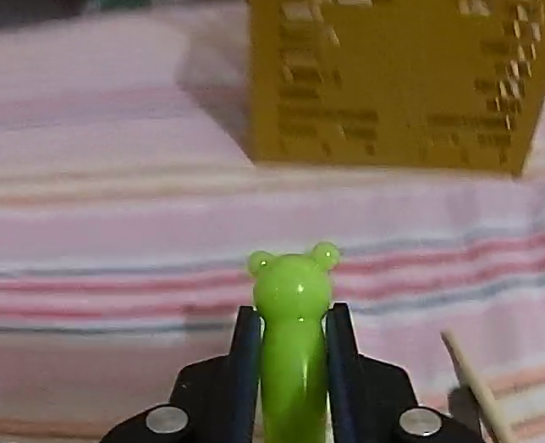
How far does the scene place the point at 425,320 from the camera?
0.673 feet

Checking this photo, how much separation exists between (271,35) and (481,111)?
11.2cm

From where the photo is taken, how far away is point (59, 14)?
146.8 centimetres

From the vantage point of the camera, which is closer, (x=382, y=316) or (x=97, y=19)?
(x=382, y=316)

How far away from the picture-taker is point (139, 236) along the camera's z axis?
23.9 cm

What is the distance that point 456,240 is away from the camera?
0.234 meters

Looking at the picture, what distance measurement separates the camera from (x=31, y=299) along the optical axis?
0.213m

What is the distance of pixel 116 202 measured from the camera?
0.255 metres

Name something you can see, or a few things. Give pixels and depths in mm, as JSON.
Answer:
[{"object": "pink striped cloth", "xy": [38, 197], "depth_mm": 256}, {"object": "green bear-headed utensil", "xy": [292, 418], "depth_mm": 112}, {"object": "yellow perforated utensil holder", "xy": [402, 28], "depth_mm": 219}]

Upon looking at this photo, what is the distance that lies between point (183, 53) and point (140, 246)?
0.178 meters

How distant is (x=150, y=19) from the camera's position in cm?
39.7

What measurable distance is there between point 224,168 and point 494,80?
5.73 inches

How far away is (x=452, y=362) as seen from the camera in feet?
0.626

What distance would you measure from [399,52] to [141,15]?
25.9 cm

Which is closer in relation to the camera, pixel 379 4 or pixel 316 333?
pixel 316 333

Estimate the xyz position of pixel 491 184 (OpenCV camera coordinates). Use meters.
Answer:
(0.117, -0.019, 0.262)

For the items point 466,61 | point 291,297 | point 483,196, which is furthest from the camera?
point 483,196

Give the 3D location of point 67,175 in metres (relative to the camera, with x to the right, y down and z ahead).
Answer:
(-0.111, -0.024, 0.267)
